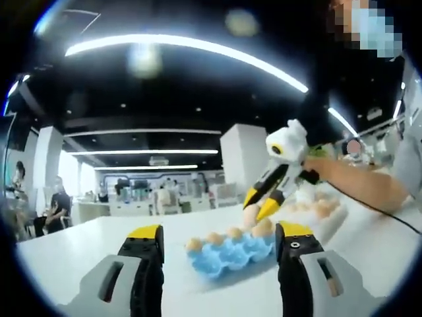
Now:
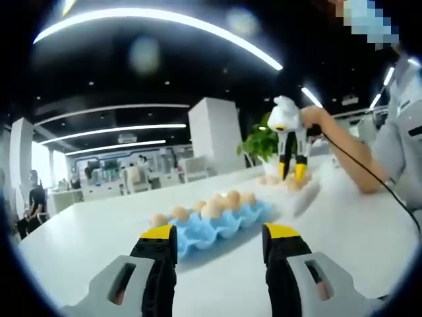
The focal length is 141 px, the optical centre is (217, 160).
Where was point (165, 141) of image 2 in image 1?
[196, 166]
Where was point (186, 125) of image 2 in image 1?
[218, 151]
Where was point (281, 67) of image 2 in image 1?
[306, 89]
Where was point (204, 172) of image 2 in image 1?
[235, 198]
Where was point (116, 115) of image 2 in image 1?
[147, 138]
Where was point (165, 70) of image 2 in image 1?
[195, 97]
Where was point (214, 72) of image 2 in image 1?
[243, 99]
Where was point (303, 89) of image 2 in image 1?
[330, 109]
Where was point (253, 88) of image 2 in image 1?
[282, 113]
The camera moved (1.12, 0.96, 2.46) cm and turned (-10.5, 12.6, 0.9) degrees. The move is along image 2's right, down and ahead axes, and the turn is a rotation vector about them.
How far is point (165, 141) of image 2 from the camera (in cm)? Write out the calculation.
In image 1: (196, 166)
Lens distortion: small
With the camera's turn undone = (196, 166) rotated by (10.5, -12.6, -0.9) degrees = (162, 140)
Disparity in x = 162 - 165 = -3 px, too small to triangulate
Depth by eye ≈ 530.3 cm
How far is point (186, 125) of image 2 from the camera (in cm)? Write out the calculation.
In image 1: (218, 151)
Lens distortion: small
With the camera's turn undone = (218, 151) rotated by (10.5, -12.6, -0.9) degrees = (186, 124)
Disparity in y = 124 - 125 = -1 px, too small to triangulate
Depth by eye ≈ 532.1 cm
